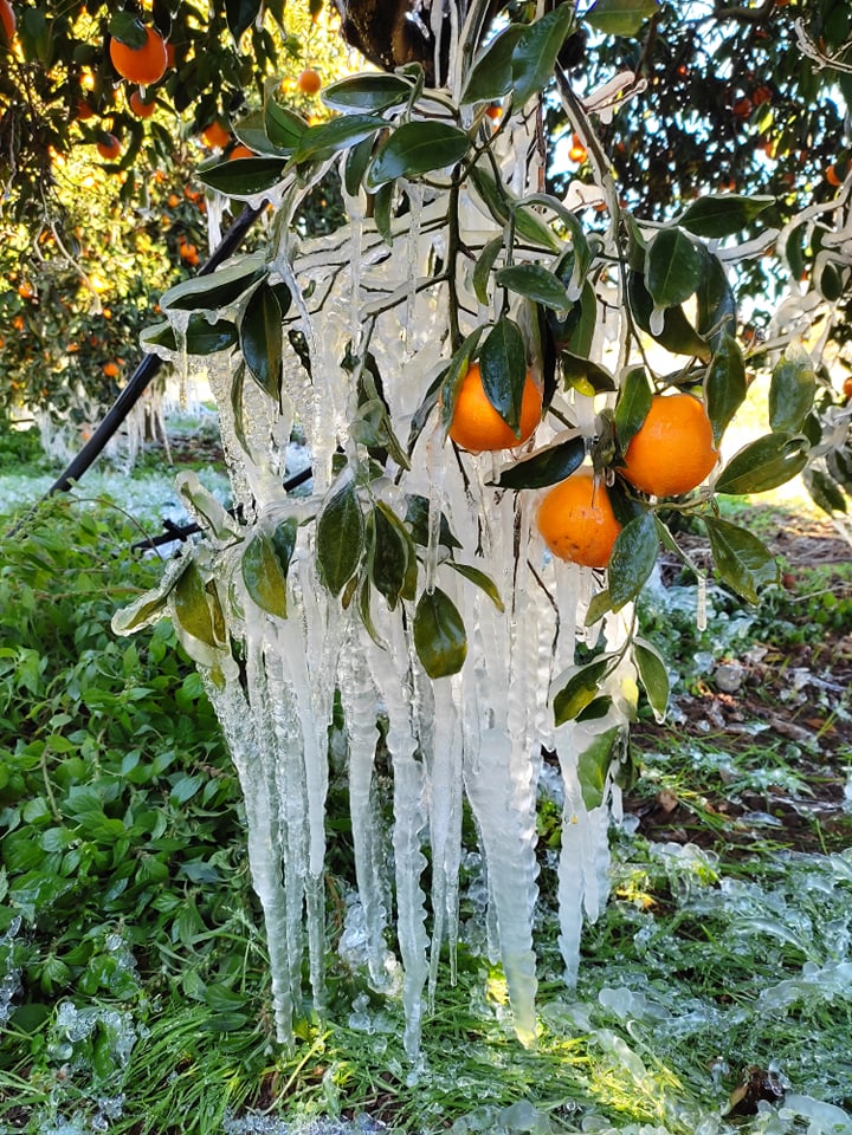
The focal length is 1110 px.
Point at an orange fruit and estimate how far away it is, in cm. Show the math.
Position in the image: (671, 447)
Edges: (650, 495), (692, 396)
Apparent size = sqrt((692 - 650)^2 + (495 - 396)^2) = 108 px
Actual size ≈ 7.5 cm
Distance from the camera = focal length * actual size / apparent size = 1110 * 7.5 / 108 = 77.1 cm
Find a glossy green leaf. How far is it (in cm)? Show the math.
Position in the image: (504, 370)
Edges: (501, 319), (516, 435)
Apparent size = sqrt((516 - 501)^2 + (435 - 319)^2) = 117 px
Actual size ≈ 7.5 cm
Distance from the camera = focal length * actual size / apparent size = 1110 * 7.5 / 117 = 71.2 cm
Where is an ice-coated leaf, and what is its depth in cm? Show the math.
Position in the image: (340, 536)
Edges: (334, 594), (346, 478)
Apparent size = sqrt((346 - 334)^2 + (594 - 478)^2) = 117 px
Actual size ≈ 8.0 cm
Distance from the camera = focal length * actual size / apparent size = 1110 * 8.0 / 117 = 75.9 cm
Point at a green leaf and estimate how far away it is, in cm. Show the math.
Position in the image: (263, 341)
Edges: (259, 286), (273, 401)
Apparent size = sqrt((273 - 259)^2 + (401 - 286)^2) = 116 px
Actual size ≈ 8.2 cm
Distance from the camera = focal length * actual size / apparent size = 1110 * 8.2 / 116 = 78.5 cm
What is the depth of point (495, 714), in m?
1.06
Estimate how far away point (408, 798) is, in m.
1.08
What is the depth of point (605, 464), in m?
0.81
